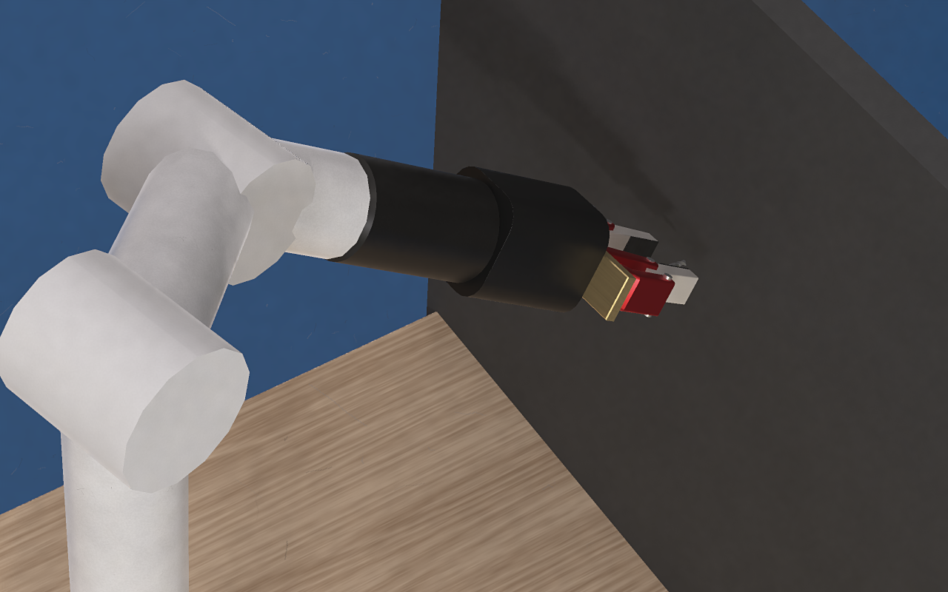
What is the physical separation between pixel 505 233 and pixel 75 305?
0.306 metres

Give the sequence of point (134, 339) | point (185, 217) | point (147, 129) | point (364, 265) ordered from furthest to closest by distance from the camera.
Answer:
1. point (364, 265)
2. point (147, 129)
3. point (185, 217)
4. point (134, 339)

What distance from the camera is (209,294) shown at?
95.8 centimetres

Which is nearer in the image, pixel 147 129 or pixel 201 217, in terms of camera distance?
pixel 201 217

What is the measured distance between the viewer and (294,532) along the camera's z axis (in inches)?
59.95

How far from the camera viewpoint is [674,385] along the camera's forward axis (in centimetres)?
139.0

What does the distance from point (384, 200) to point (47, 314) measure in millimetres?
246

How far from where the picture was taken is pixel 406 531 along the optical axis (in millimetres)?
1527

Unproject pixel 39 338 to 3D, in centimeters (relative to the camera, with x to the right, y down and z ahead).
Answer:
(-15.4, 1.5, 89.5)

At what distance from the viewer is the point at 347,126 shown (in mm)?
3066

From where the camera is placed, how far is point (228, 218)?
3.315 ft

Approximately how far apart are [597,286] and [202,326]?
330 mm

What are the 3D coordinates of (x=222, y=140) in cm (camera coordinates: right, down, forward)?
(-10.5, -6.5, 105.0)

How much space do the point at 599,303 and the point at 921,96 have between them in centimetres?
203.1

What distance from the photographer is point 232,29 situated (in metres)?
3.169

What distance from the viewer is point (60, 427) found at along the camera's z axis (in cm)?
90.7

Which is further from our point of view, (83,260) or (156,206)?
(156,206)

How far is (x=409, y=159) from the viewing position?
3035 mm

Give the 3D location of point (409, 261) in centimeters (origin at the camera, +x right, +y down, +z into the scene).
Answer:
(-2.9, -1.5, 113.3)

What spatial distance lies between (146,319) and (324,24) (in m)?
2.320

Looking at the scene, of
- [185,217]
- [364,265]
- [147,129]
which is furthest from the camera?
[364,265]

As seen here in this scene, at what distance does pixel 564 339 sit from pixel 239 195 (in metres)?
0.485

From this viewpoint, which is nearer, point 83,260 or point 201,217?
point 83,260
